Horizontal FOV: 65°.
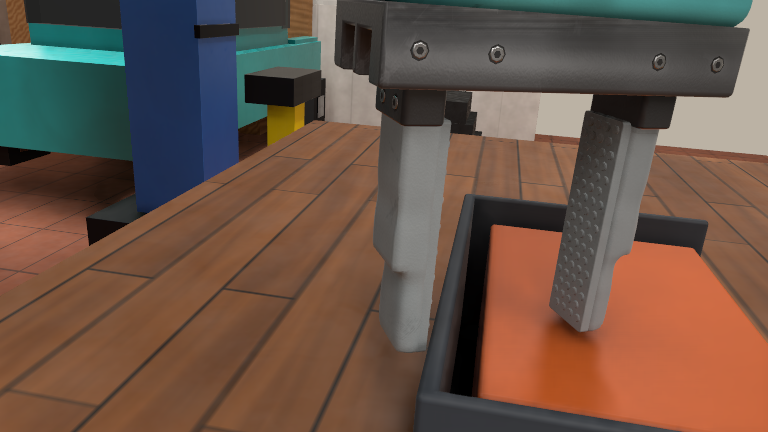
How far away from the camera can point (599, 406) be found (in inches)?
7.03

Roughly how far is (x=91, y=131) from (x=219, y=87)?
1010mm

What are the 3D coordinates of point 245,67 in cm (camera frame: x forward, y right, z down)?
(350.3, -80.6, -86.5)

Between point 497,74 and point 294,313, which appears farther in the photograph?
point 294,313

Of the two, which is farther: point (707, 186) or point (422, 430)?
point (707, 186)

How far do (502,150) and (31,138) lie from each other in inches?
104.69

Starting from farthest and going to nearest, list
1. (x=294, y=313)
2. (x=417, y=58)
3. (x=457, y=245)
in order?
(x=294, y=313)
(x=457, y=245)
(x=417, y=58)

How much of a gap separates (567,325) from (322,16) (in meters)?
5.18

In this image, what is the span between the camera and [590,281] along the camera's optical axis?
0.671 ft

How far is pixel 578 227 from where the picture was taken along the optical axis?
0.21 metres

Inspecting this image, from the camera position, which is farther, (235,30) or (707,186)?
(235,30)

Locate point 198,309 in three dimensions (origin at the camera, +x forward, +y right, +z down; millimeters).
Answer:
(371, -114, 58)

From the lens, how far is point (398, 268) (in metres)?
0.18

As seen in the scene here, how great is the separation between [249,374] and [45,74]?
2.85m

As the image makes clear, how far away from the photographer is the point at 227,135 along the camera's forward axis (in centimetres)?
215.2

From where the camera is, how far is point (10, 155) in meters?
3.15

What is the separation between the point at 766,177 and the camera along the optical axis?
782mm

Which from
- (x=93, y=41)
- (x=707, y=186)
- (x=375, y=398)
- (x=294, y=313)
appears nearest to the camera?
(x=375, y=398)

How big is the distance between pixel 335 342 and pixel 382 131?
0.19m

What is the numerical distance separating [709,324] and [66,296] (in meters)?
0.35

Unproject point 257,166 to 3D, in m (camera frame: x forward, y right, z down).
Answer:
(0.690, -0.145, -0.057)

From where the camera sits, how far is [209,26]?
190.7cm

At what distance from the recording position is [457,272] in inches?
9.43
